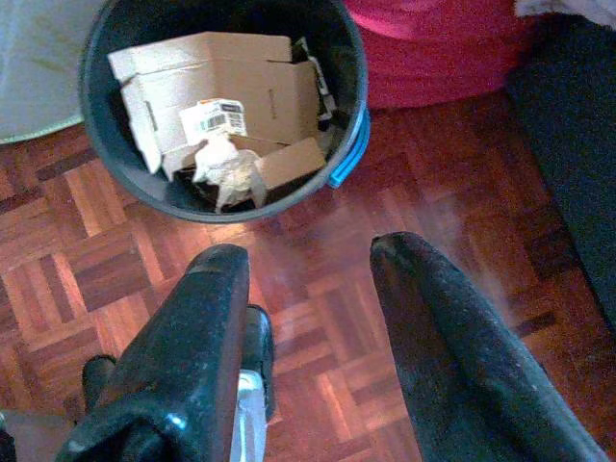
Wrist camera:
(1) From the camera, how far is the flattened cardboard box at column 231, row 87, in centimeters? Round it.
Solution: around 44 centimeters
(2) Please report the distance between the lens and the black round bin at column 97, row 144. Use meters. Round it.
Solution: around 0.38 meters
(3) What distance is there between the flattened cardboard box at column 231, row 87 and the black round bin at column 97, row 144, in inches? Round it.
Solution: around 6 inches
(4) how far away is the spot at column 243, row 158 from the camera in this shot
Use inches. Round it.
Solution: around 18 inches
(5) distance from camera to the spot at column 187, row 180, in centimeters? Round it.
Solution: around 47 centimeters
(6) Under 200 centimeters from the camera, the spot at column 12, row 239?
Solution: yes
